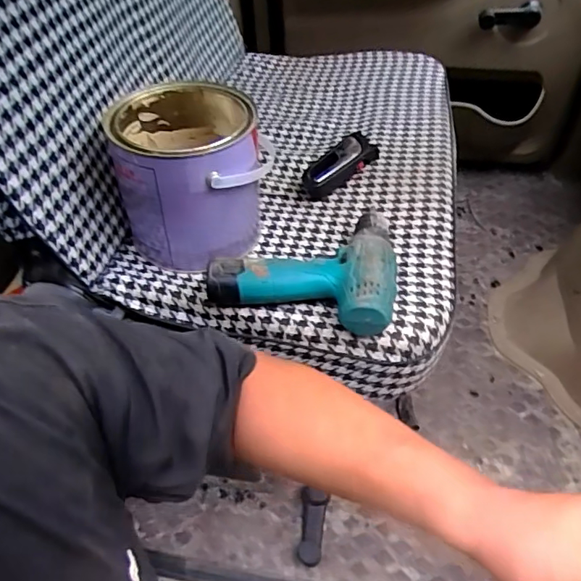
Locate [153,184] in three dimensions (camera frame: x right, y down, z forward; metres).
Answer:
(-0.138, -0.107, 0.519)

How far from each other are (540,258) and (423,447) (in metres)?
0.821

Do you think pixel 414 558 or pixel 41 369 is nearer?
pixel 41 369

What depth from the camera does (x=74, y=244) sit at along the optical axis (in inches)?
21.14

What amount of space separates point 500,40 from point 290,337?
0.865 m

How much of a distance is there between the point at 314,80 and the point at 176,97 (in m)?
0.404

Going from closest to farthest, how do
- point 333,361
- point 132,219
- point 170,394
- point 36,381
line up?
point 36,381 → point 170,394 → point 333,361 → point 132,219

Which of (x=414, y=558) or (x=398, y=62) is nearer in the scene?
(x=414, y=558)

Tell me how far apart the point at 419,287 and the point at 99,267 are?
0.355 metres

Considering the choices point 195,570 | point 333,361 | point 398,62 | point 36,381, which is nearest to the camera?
point 36,381

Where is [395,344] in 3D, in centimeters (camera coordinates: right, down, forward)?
(10.4, 5.3, 51.6)

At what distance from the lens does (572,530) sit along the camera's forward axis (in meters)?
0.289

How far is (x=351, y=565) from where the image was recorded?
26.36 inches

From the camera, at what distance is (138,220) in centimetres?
58.5

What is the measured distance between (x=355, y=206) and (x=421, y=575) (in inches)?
18.79

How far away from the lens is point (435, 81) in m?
0.912

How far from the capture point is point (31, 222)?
49.0cm

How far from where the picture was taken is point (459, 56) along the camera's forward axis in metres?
1.103

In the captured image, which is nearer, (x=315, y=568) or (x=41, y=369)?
(x=41, y=369)

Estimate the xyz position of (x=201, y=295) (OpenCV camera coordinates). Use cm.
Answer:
(-9.8, 0.5, 56.3)

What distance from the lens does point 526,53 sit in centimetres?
106.1

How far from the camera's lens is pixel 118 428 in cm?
30.4

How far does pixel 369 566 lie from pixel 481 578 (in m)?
0.137
